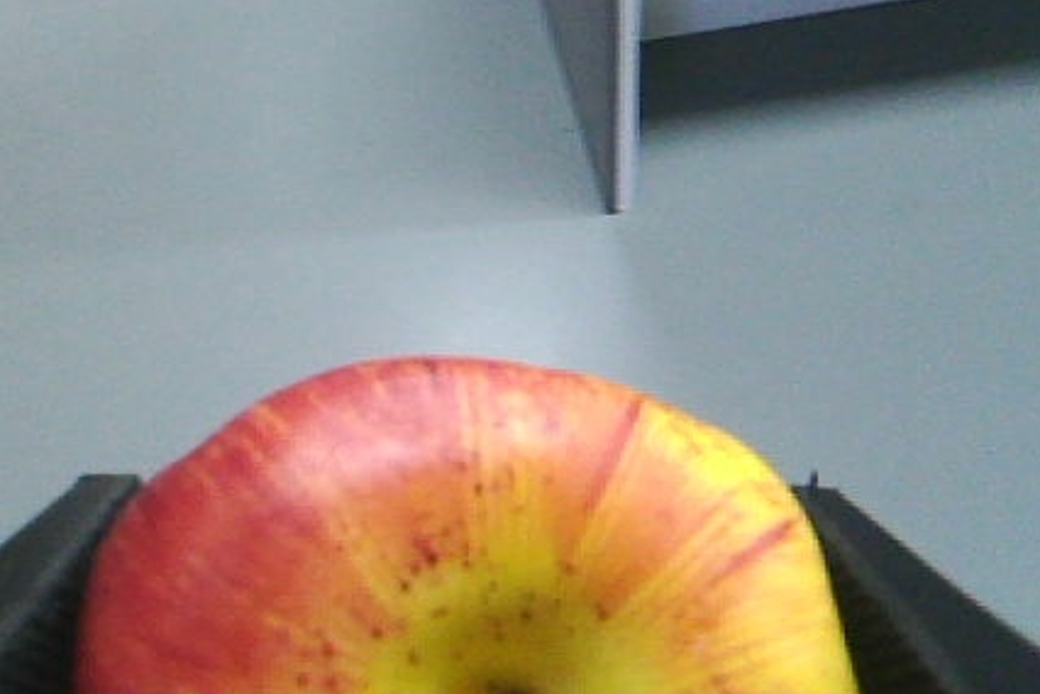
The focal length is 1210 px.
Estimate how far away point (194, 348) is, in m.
1.448
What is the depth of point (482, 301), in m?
1.458
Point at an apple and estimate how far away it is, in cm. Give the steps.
Position in the image: (460, 624)
Endpoints: (81, 625), (838, 625)
Apparent size = 838 - 81 = 757 px
Real size: about 6.2 cm
Distance = focal length * real size / apparent size = 1210 * 6.2 / 757 = 9.9 cm
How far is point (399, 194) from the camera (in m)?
1.582
